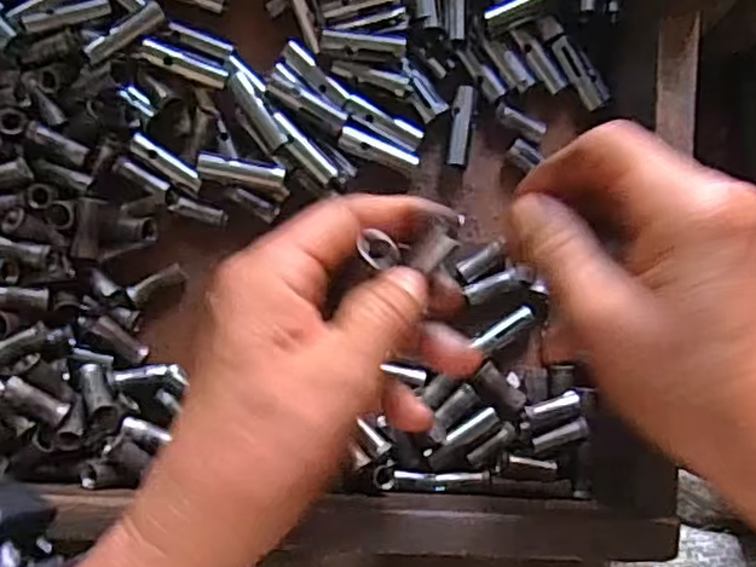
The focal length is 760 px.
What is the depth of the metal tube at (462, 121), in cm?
34.9
